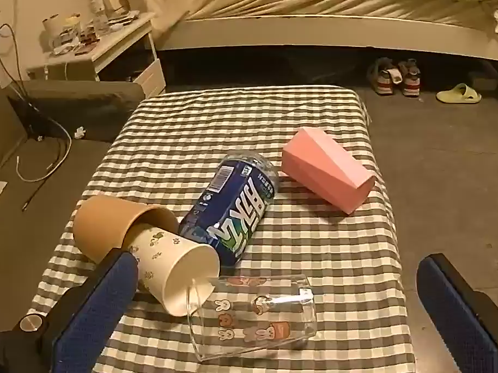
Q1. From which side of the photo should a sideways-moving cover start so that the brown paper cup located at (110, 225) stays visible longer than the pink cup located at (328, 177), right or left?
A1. right

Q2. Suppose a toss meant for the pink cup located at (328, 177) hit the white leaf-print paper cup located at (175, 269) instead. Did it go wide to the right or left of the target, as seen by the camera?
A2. left

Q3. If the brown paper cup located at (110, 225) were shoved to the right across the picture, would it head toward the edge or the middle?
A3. the middle

